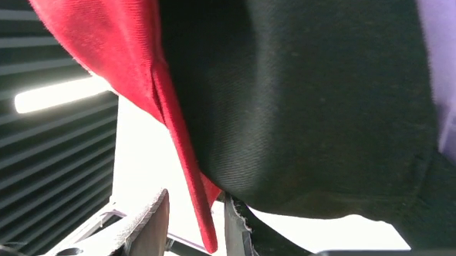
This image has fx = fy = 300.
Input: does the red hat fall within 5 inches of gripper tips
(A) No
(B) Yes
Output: (B) Yes
